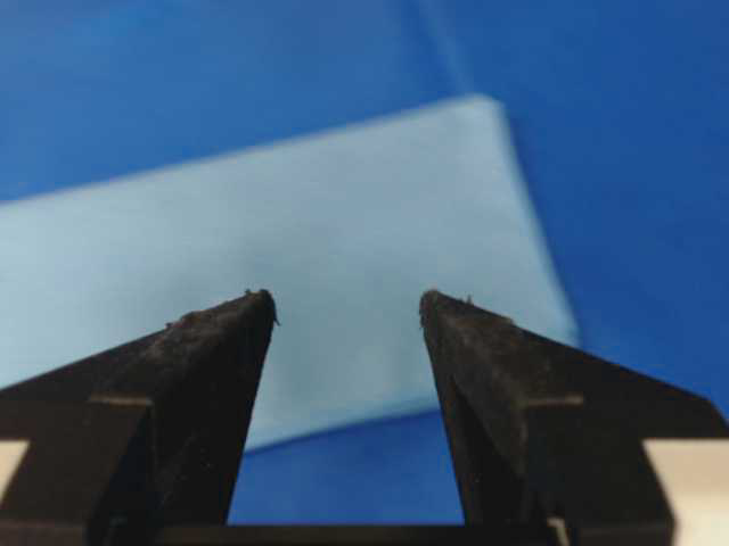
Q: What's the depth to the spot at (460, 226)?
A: The spot at (460, 226) sits about 347 mm away.
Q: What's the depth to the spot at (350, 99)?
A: The spot at (350, 99) sits about 392 mm away.
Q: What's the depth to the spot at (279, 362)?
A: The spot at (279, 362) sits about 320 mm away.
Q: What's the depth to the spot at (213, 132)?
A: The spot at (213, 132) sits about 388 mm away.
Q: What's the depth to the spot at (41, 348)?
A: The spot at (41, 348) sits about 324 mm away.
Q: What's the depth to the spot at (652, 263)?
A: The spot at (652, 263) sits about 330 mm away.
